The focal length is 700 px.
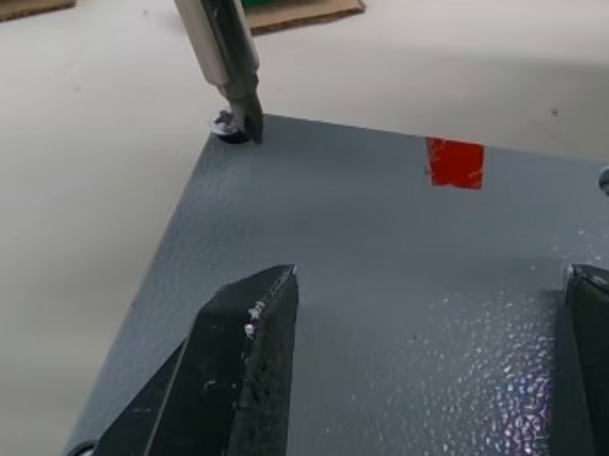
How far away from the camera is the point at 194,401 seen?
0.215 ft

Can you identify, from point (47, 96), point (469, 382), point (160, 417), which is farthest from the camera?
point (47, 96)

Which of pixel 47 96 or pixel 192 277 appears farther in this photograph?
pixel 47 96

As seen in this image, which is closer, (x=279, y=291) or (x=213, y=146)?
(x=279, y=291)

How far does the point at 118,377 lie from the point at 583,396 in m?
0.060

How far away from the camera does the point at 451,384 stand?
0.096m

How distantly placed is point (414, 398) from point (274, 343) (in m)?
0.027

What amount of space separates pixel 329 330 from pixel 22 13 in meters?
0.192

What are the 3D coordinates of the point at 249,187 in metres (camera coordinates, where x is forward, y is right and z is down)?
(0.119, -0.009, -0.007)

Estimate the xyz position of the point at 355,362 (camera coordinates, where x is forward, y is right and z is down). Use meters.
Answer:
(0.099, 0.007, 0.019)

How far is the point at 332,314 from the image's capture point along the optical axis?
0.343ft

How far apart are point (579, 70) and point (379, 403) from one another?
0.158 meters

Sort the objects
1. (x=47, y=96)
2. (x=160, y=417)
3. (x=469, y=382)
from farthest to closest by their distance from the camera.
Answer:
(x=47, y=96) > (x=469, y=382) > (x=160, y=417)

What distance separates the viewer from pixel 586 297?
0.277 feet

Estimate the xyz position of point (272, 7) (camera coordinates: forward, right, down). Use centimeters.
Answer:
(23.2, -1.0, -7.2)

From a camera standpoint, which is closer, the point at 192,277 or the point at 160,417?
the point at 160,417

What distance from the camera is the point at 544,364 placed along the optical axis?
0.093 m

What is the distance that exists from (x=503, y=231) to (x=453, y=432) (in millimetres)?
35

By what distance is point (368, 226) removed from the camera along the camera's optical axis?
11.3 centimetres

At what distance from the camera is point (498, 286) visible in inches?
4.14

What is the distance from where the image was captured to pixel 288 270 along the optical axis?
90 millimetres

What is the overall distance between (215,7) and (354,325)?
0.051 meters

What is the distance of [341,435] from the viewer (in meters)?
0.091
